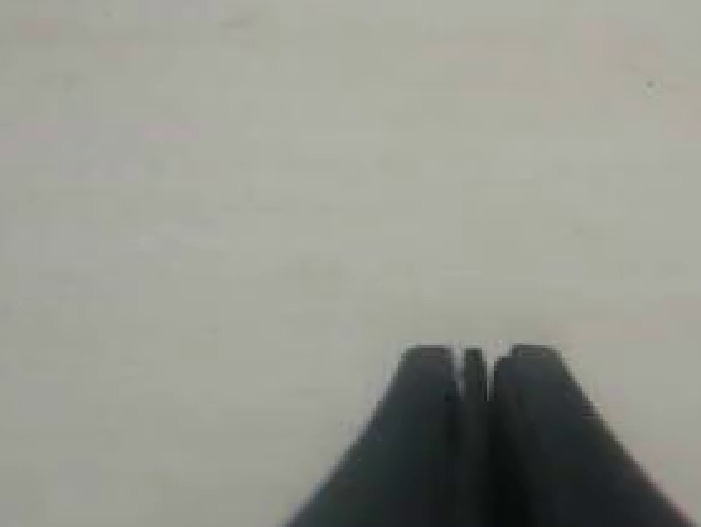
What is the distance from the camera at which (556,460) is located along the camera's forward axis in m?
0.09

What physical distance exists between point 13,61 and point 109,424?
0.736 feet

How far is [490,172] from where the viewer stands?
483mm

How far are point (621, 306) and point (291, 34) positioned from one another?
0.23m

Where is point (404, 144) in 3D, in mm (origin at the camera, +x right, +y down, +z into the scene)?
(22, -48, 499)

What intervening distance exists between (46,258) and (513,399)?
353mm

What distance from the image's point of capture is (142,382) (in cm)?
38.9

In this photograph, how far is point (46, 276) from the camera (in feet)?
1.41

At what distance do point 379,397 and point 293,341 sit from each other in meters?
0.04

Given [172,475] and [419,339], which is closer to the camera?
[172,475]

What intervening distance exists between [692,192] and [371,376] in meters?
0.16

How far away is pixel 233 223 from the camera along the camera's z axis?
1.493ft

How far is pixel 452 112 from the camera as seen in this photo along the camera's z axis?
0.52 m

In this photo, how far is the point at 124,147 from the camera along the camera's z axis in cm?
49.2

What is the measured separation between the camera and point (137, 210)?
18.09 inches

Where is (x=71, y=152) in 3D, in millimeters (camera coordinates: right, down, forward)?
(-105, -43, 488)

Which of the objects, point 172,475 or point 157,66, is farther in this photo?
point 157,66

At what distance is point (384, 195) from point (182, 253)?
7.9 cm

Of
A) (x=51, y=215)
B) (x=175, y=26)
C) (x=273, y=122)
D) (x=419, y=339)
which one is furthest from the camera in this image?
(x=175, y=26)

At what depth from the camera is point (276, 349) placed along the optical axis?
0.40m

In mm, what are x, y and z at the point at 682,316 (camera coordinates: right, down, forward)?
(113, 18, 416)

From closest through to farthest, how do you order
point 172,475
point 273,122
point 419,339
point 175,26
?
point 172,475 < point 419,339 < point 273,122 < point 175,26
